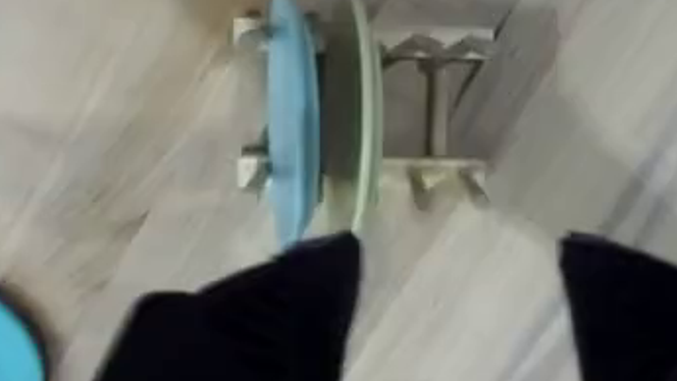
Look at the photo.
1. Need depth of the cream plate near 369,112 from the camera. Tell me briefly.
Roughly 25.8 cm.
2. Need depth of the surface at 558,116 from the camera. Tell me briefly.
Roughly 37.8 cm.
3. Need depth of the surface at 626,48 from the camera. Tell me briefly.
Roughly 36.8 cm.
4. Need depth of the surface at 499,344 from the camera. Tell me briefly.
Roughly 41.2 cm.
